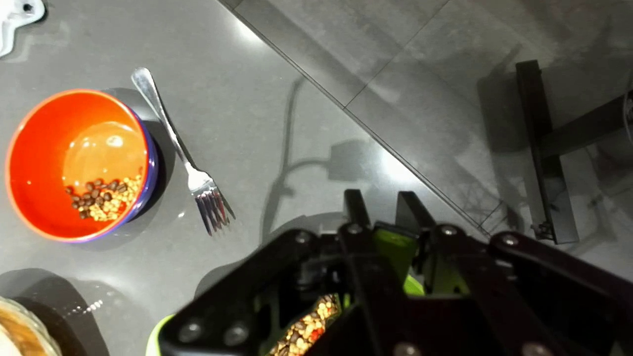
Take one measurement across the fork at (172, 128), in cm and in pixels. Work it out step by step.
Real span ~ 19.3 cm
Endpoints: (143, 68), (222, 227)
Apparent span = sqrt((222 - 143)**2 + (227 - 68)**2) = 178 px
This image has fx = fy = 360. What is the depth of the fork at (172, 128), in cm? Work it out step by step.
Distance from the camera = focal length * real span / apparent span = 360 * 19.3 / 178 = 39.0 cm
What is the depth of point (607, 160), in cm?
118.0
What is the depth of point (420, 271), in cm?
14.3
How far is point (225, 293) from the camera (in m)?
0.093
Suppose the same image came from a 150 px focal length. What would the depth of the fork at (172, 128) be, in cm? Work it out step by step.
Distance from the camera = focal length * real span / apparent span = 150 * 19.3 / 178 = 16.3 cm
